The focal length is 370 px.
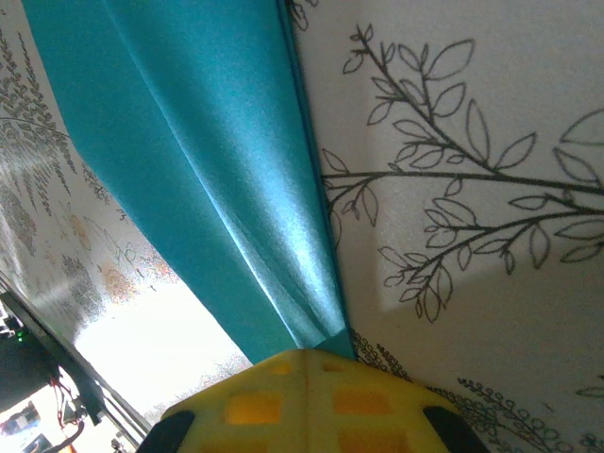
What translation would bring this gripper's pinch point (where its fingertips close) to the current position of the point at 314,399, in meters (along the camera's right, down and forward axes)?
(0.001, -0.005, -0.028)

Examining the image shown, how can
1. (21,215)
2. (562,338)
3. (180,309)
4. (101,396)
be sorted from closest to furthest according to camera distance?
(562,338)
(180,309)
(21,215)
(101,396)

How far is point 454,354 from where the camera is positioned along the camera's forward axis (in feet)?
0.212

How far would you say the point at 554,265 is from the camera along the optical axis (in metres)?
0.049

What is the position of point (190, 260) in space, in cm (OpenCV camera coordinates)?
(-3.4, 1.0, 10.9)

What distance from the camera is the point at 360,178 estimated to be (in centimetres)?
6.2

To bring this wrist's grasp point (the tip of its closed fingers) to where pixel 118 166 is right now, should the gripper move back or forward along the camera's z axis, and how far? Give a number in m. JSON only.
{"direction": "forward", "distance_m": 0.019}

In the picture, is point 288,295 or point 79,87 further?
point 79,87

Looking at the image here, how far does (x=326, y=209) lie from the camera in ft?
0.229

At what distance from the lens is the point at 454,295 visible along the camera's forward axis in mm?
60

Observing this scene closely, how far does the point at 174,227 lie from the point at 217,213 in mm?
23

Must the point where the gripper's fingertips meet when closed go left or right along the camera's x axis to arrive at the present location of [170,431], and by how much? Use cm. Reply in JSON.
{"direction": "left", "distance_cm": 2.2}

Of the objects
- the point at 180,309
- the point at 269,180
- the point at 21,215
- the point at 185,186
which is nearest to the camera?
the point at 269,180

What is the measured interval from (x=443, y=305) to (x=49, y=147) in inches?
6.37

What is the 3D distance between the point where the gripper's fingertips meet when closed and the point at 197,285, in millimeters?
43

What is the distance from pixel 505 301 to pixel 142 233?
112 millimetres

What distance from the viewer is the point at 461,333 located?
62 millimetres

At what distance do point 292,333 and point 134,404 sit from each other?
210mm

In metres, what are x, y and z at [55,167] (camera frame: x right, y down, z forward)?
(-0.106, -0.025, 0.156)

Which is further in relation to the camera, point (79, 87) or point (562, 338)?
point (79, 87)

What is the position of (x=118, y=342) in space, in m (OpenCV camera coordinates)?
(-0.104, 0.065, 0.204)

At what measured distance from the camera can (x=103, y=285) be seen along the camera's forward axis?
0.179 m

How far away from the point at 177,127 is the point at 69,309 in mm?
228

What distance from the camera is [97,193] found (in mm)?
137

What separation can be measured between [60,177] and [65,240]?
0.048 meters

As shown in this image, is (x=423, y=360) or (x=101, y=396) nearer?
(x=423, y=360)

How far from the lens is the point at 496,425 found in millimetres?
65
